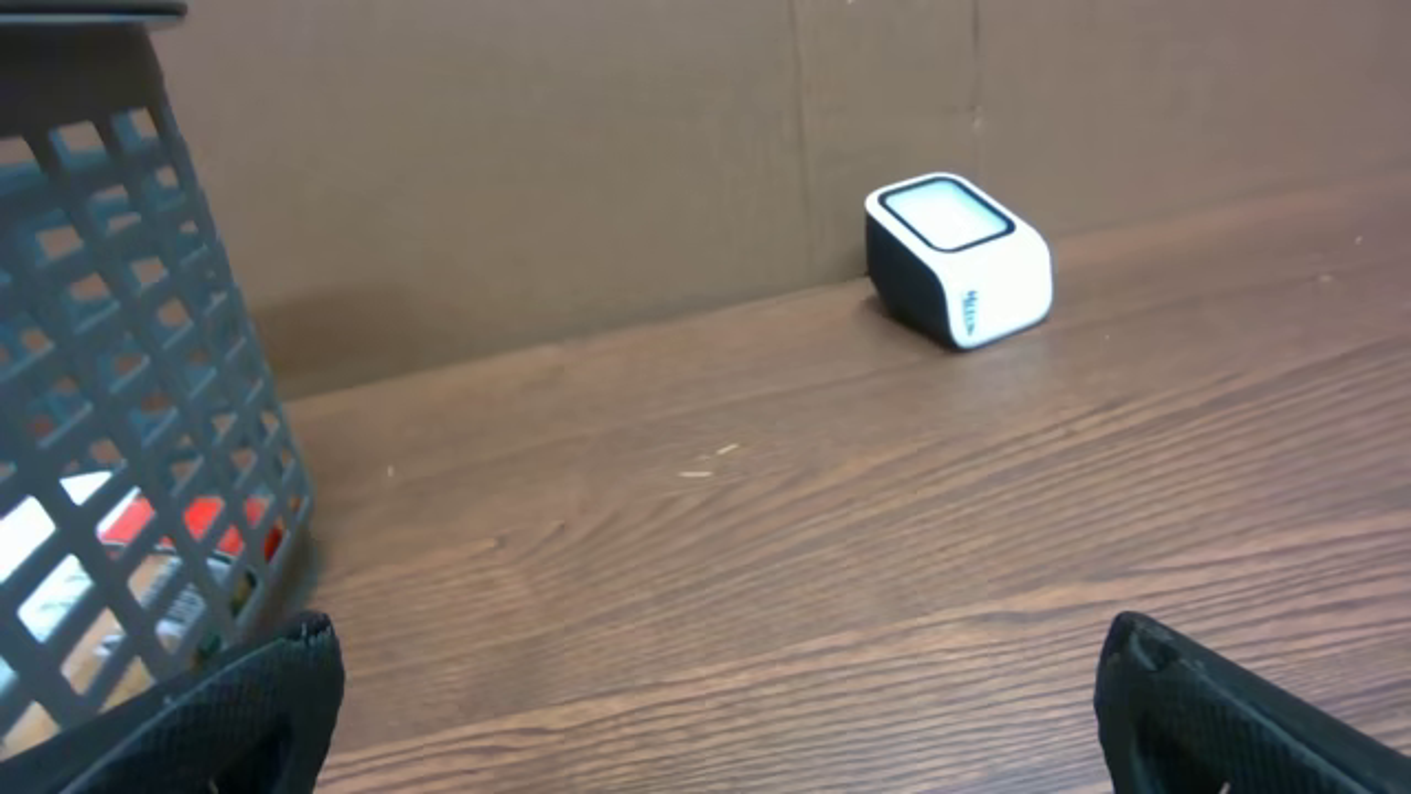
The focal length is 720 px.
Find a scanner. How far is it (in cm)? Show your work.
Pixel: (957, 261)
Endpoints: (875, 287), (1035, 229)
Apparent size = sqrt((1035 - 875)^2 + (287 - 229)^2) = 170 px
True size ≈ 11.7 cm
Distance from the camera = focal length * true size / apparent size = 720 * 11.7 / 170 = 49.6 cm
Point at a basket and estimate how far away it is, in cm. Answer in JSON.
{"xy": [133, 398], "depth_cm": 26.1}
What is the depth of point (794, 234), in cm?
62.2
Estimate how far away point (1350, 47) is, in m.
0.599
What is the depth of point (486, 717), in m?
0.300
